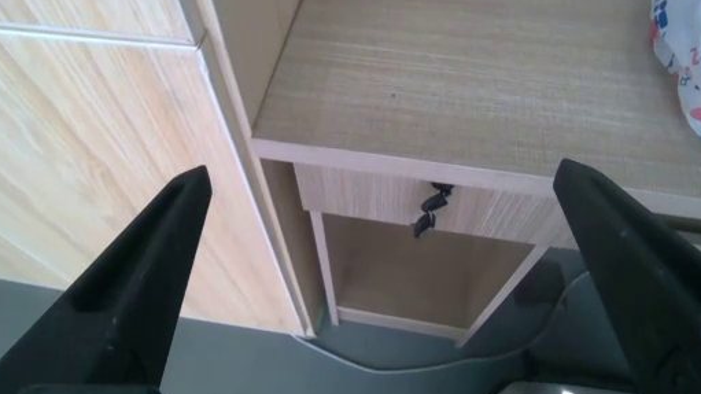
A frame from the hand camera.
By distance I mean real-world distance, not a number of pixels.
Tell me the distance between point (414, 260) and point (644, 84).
611mm

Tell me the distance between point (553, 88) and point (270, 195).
301mm

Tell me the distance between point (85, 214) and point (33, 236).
183mm

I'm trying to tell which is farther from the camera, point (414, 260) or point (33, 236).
point (414, 260)

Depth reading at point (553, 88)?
425mm

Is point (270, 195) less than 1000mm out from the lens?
yep

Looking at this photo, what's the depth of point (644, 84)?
428mm

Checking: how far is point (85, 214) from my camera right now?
560mm

